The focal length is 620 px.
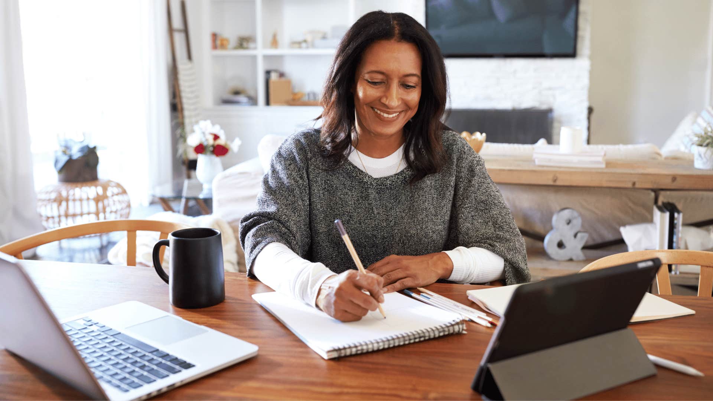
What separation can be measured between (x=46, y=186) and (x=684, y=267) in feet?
11.1

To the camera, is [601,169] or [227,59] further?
[227,59]

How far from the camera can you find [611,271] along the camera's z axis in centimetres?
62

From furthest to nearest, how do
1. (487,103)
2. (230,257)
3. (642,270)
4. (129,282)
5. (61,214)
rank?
1. (487,103)
2. (61,214)
3. (230,257)
4. (129,282)
5. (642,270)

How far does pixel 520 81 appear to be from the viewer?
17.6 feet

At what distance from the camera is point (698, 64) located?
5.38 m

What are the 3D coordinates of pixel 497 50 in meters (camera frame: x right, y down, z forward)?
(1.23, -1.31, 5.36)

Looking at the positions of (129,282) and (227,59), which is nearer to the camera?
(129,282)

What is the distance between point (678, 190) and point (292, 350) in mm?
2317

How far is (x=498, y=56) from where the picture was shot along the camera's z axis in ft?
17.7

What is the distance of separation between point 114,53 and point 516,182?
3.50 m

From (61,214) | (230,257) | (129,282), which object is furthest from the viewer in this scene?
(61,214)

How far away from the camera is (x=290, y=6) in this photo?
591cm

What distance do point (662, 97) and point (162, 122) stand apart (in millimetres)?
4367

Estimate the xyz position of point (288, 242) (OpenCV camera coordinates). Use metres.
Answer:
(-0.12, 0.08, 1.14)

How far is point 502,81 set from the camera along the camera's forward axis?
5387 mm

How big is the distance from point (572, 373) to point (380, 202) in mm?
649

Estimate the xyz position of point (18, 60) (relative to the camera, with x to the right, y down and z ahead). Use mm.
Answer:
(-1888, -782, 3439)

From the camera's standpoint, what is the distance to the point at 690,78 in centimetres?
541

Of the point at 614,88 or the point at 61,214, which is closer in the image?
the point at 61,214

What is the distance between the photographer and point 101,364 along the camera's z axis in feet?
2.29

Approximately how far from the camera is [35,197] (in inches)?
140

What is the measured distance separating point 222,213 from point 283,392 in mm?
2110
